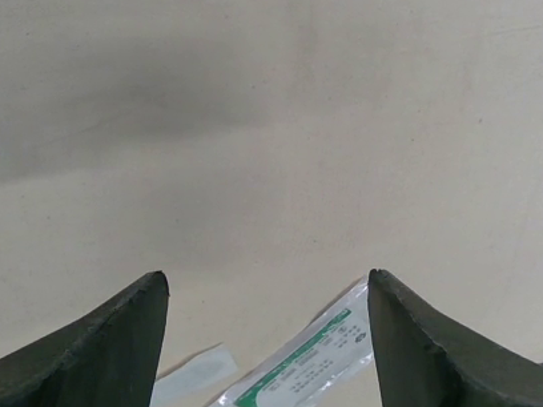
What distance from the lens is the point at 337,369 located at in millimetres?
289

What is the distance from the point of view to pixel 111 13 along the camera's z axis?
0.16 meters

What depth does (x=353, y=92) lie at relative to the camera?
20.3 centimetres

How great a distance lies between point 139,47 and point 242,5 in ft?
0.12

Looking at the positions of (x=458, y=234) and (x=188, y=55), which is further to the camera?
(x=458, y=234)

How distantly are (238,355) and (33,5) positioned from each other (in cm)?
18.0

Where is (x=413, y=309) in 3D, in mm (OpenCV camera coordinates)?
(30, 23, 110)

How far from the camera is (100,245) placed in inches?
8.09

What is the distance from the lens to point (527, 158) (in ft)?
0.83

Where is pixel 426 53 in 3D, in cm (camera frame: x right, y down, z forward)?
(6.2, -6.0, 20.4)

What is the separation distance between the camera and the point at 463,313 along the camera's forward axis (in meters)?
0.30

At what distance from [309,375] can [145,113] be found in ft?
0.57

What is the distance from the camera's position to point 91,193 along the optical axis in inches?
7.59

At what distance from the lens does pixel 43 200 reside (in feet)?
0.62

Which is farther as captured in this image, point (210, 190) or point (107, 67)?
point (210, 190)

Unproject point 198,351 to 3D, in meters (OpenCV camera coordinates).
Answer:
(-0.035, 0.071, 0.253)

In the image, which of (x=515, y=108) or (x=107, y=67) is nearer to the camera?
(x=107, y=67)

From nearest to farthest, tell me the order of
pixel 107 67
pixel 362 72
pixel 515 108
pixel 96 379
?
1. pixel 96 379
2. pixel 107 67
3. pixel 362 72
4. pixel 515 108

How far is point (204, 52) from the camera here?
177mm

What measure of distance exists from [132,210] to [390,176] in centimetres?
11.2

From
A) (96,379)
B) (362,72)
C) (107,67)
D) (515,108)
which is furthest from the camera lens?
(515,108)

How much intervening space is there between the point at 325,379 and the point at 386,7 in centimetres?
20.0

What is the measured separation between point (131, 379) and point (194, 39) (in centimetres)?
11.1
